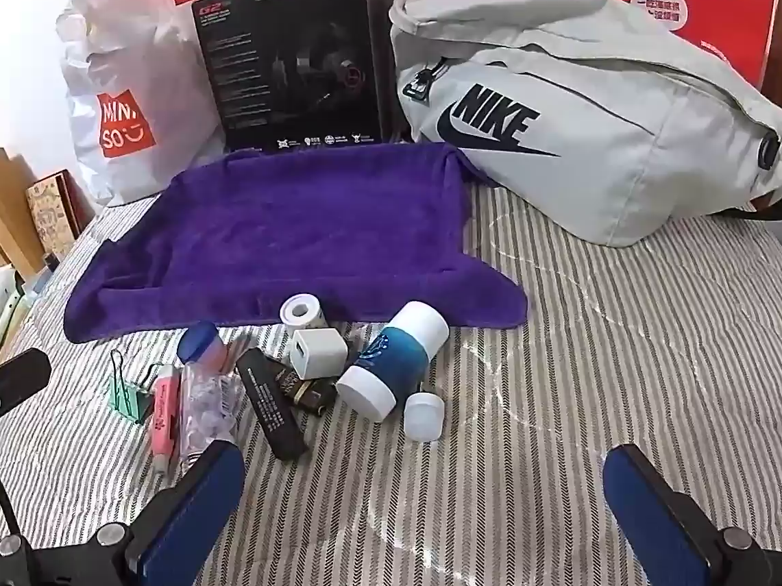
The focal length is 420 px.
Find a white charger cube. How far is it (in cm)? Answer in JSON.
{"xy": [318, 354], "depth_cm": 25.8}
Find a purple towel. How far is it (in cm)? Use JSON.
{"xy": [360, 227], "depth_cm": 37.5}
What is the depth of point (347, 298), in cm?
28.9
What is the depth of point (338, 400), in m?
0.266
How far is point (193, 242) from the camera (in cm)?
38.4
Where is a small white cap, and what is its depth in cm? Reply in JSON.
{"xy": [424, 410], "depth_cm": 23.7}
